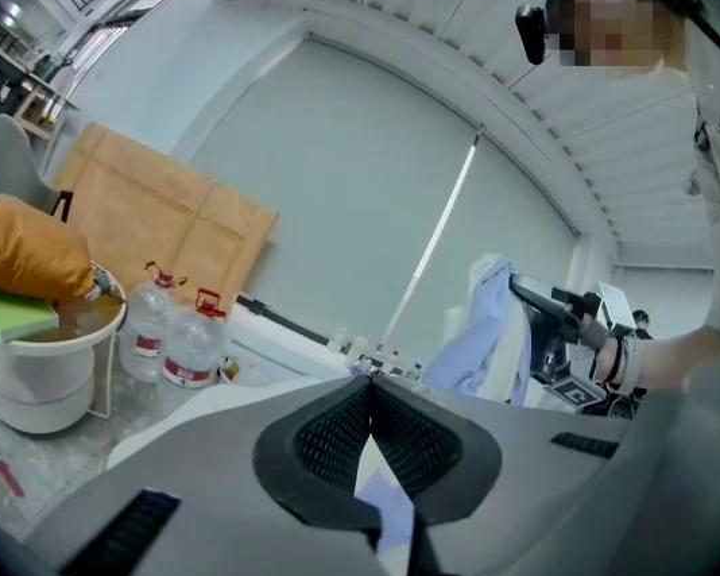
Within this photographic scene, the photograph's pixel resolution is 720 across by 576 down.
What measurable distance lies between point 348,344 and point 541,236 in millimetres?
2168

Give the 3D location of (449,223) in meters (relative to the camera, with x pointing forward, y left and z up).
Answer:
(1.445, -0.691, 0.498)

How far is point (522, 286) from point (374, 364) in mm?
1363

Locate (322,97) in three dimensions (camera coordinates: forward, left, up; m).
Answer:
(1.198, 0.300, 1.452)

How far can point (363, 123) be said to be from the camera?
126.8 centimetres

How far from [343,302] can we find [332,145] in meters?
1.119

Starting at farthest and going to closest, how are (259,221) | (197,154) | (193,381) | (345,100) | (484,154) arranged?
(484,154)
(345,100)
(197,154)
(259,221)
(193,381)

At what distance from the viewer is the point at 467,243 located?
58.51 inches

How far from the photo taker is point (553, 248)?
1689mm

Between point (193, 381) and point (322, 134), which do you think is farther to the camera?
point (322, 134)

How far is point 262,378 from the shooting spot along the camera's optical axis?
90.4 cm

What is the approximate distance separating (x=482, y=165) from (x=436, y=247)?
0.933 m

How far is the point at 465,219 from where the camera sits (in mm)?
1466

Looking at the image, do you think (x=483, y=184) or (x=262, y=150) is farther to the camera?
(x=483, y=184)

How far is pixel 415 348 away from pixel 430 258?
69.1 centimetres

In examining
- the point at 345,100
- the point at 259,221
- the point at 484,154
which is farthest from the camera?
the point at 484,154

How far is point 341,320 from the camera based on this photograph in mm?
1376

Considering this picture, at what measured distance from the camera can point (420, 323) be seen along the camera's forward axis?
4.835 feet

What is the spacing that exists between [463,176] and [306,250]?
4.539ft

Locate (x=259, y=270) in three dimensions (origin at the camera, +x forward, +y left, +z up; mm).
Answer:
(1258, 655, 110)

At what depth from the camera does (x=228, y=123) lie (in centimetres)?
110.5

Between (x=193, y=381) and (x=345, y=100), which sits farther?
(x=345, y=100)

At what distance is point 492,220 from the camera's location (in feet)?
4.967
